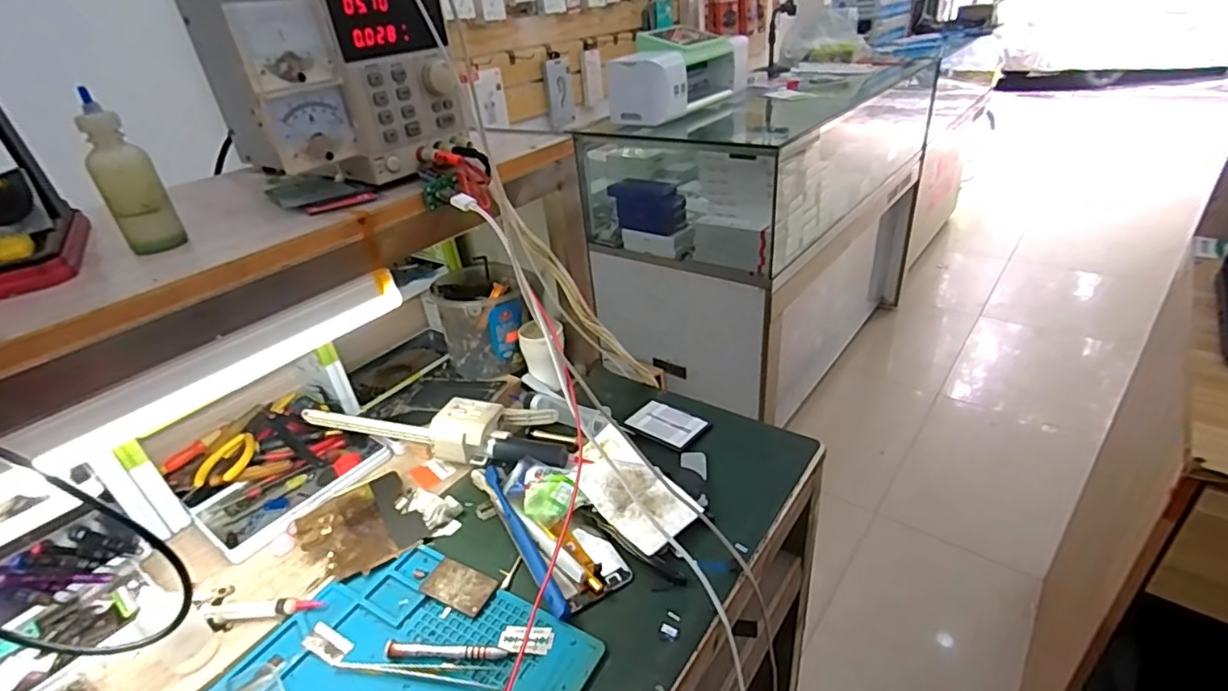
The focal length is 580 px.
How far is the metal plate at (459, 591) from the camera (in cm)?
49.9
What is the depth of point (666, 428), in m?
0.652
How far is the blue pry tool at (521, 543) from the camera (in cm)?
52.7
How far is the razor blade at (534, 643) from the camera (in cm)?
45.5
